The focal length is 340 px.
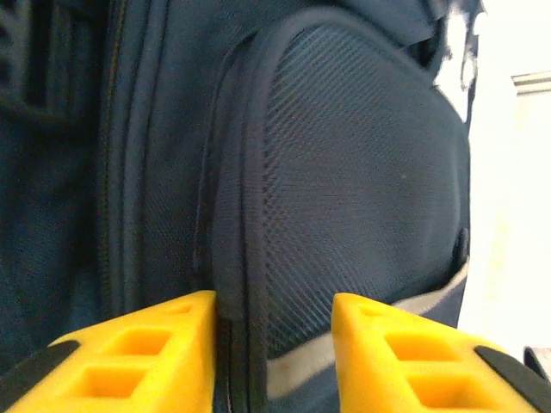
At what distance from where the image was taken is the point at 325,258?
0.107 metres

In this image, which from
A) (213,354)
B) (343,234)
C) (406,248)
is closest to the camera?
(213,354)

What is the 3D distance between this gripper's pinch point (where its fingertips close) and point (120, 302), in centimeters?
4.7

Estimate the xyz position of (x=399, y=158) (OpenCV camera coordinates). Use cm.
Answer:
(5.7, -2.1, 15.1)

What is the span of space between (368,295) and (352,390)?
5.8 cm

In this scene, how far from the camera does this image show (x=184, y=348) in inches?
2.50

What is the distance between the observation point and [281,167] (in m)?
0.093

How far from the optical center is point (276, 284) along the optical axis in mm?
88

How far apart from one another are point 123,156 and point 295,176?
50mm

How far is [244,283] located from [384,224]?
8.3cm

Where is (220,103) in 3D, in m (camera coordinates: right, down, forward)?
(-0.015, -0.030, 0.097)

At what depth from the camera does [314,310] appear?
99 millimetres

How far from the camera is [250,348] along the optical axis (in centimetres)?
8.0

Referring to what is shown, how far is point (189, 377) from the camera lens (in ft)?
0.217

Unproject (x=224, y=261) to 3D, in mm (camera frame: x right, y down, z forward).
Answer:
(-12, 14, 85)

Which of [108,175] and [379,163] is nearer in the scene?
[108,175]

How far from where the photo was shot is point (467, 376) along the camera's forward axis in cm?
5.6

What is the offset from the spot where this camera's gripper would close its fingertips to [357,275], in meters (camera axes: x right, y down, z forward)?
(0.030, -0.004, 0.027)

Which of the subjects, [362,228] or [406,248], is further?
[406,248]

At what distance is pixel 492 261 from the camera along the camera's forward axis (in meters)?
0.622

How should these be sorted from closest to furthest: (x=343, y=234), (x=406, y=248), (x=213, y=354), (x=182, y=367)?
(x=182, y=367), (x=213, y=354), (x=343, y=234), (x=406, y=248)

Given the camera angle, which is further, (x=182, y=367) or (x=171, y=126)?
(x=171, y=126)

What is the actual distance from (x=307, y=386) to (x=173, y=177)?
74mm

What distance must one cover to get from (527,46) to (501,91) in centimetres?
6.9

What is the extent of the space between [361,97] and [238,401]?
0.106 m

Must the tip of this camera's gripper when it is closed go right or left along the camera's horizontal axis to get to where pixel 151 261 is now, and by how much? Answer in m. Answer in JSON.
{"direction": "left", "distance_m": 0.038}

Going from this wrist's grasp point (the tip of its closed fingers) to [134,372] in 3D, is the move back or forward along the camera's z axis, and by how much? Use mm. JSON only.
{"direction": "back", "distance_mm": 37}
